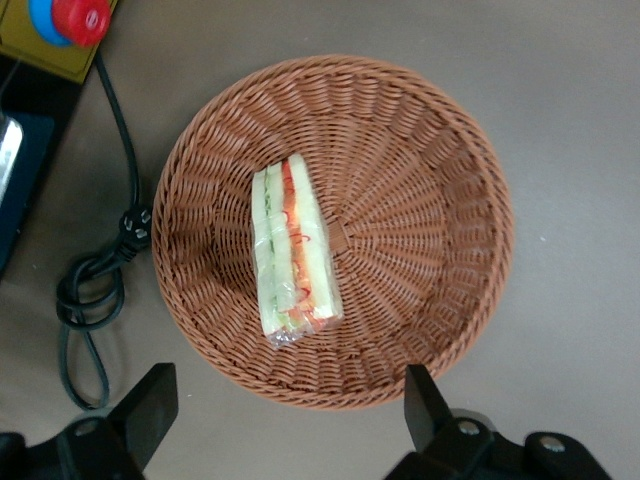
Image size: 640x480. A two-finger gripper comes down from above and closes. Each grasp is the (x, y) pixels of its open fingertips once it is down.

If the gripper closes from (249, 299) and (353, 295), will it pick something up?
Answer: Yes

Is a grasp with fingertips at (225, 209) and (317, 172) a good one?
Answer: No

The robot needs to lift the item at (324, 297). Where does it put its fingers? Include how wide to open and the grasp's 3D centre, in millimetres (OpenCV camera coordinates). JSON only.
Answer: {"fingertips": [[250, 286], [334, 256]], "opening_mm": 64, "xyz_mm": [-22, 19, 278]}

